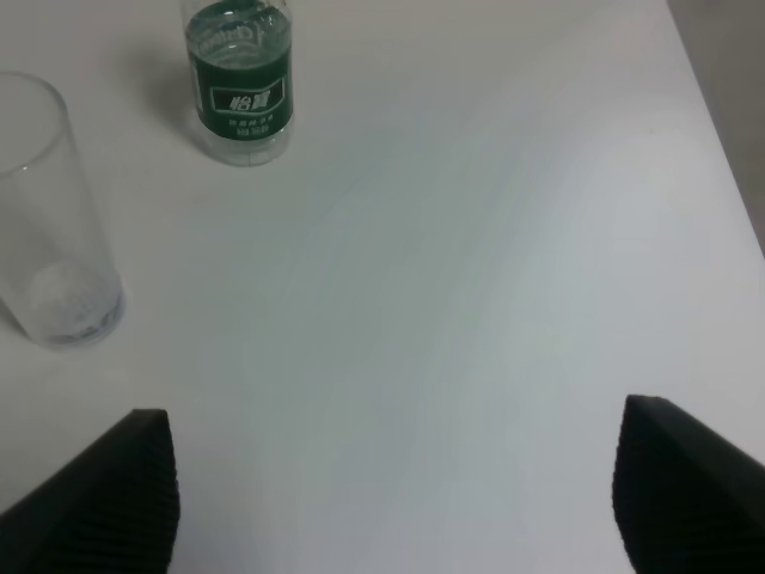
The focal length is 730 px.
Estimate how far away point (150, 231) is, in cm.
43.1
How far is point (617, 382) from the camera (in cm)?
38.5
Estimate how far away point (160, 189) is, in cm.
45.2
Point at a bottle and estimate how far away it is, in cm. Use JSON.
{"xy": [237, 38], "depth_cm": 38.6}
